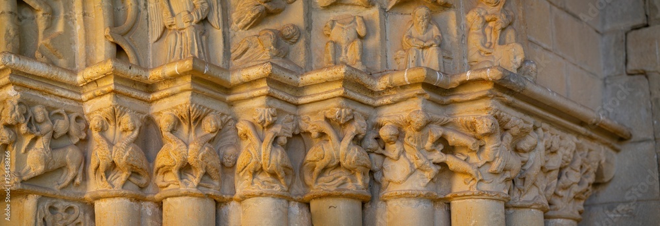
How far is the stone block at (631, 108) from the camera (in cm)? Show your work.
Opposite edges: (632, 75), (632, 141)
Real size: about 39.4 cm
Apparent size = 141 - 75 = 66 px
Focal length: about 980 px
Distance from the camera = focal length * real size / apparent size = 980 * 39.4 / 66 = 585.0 cm
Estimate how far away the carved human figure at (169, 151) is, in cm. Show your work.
Opposite edges: (173, 113), (166, 187)
Real size: about 34.3 cm
Apparent size = sqrt((173 - 166)^2 + (187 - 113)^2) = 74 px
Distance from the camera = focal length * real size / apparent size = 980 * 34.3 / 74 = 454.2 cm
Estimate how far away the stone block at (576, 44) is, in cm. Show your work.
Opposite edges: (551, 7), (599, 74)
Real size: about 48.0 cm
Apparent size = sqrt((599 - 551)^2 + (74 - 7)^2) = 82 px
Distance from the camera = focal length * real size / apparent size = 980 * 48.0 / 82 = 573.7 cm
